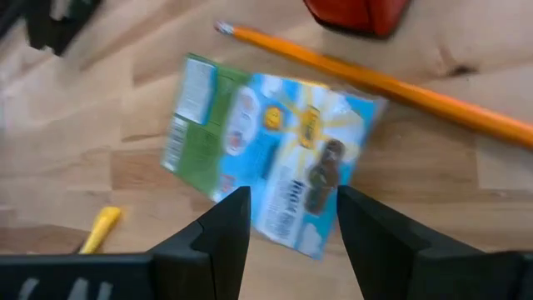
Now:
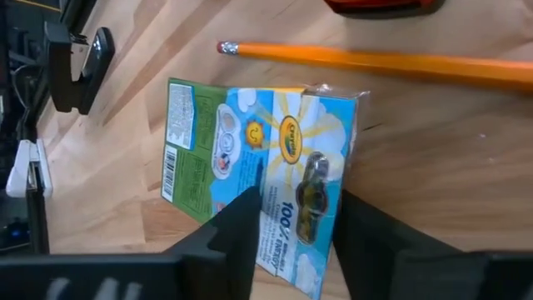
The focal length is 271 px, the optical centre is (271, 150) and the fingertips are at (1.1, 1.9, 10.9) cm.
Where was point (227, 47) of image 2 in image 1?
[225, 28]
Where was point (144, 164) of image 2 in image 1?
[122, 117]
